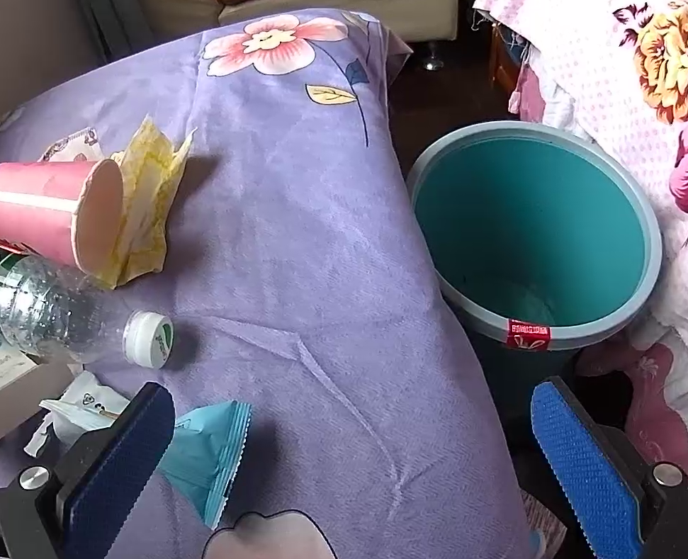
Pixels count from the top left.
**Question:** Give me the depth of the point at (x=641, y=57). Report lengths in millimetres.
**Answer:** It's 333 millimetres away.

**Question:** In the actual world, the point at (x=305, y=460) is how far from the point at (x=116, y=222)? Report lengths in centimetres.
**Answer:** 18.9 centimetres or so.

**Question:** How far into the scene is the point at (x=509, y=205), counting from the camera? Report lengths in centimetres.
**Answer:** 46.0 centimetres from the camera.

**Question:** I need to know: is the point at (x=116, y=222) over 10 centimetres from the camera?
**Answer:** Yes.

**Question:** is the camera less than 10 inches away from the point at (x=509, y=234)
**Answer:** No.

